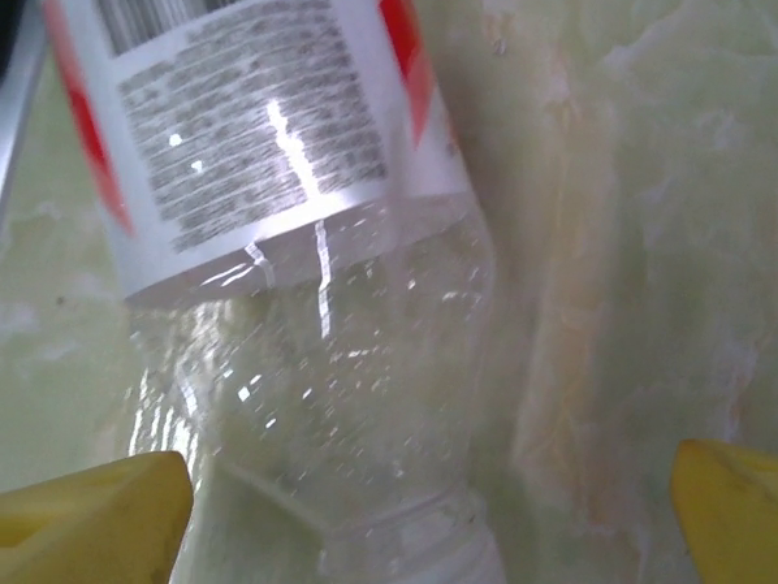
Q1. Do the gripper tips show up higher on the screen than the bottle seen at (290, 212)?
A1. no

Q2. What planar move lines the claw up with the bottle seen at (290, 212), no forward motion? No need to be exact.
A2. left: 1 inch, then up: 2 inches

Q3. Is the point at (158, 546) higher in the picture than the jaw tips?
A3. no

